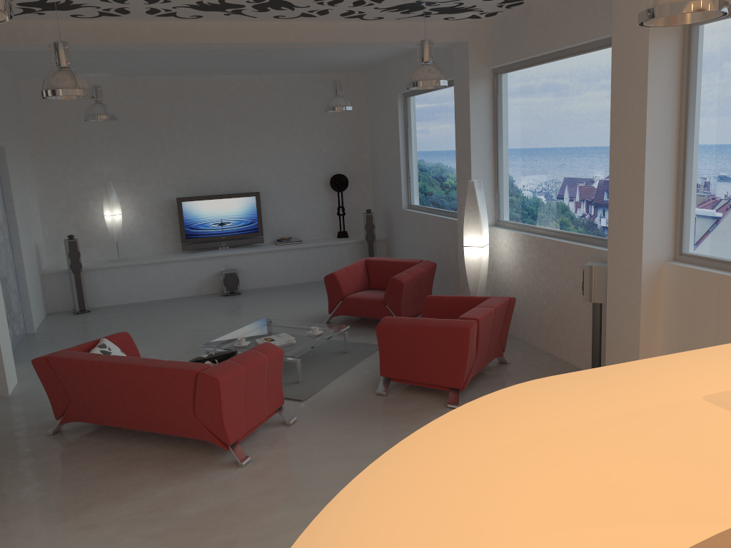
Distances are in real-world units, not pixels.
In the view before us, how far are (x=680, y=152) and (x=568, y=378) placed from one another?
421 cm

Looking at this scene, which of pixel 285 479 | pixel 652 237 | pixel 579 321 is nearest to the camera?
pixel 285 479

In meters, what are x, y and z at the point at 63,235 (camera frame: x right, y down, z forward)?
(-4.80, -0.61, 10.08)

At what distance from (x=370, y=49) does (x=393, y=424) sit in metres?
5.50

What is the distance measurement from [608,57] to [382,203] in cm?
592

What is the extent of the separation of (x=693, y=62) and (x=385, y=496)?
4.66 metres

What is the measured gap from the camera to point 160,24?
6.09m

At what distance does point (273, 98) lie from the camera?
10720 millimetres

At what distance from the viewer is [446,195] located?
885 cm

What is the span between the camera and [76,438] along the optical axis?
5.18 metres

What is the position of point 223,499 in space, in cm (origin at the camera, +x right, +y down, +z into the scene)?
(-92, 147, 413)

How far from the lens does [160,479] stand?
443 cm

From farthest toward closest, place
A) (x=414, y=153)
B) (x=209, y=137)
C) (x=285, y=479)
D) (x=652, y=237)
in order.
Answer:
(x=209, y=137), (x=414, y=153), (x=652, y=237), (x=285, y=479)

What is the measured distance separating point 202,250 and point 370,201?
10.3 ft

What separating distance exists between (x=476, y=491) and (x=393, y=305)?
6.56m

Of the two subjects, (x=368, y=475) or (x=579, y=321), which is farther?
(x=579, y=321)

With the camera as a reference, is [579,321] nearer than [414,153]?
Yes

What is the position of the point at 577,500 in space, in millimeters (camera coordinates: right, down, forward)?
(289, 308, 861)

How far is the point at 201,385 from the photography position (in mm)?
4429

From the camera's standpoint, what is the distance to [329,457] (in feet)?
15.1

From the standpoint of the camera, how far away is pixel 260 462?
4595 mm

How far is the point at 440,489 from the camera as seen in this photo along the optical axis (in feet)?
3.27
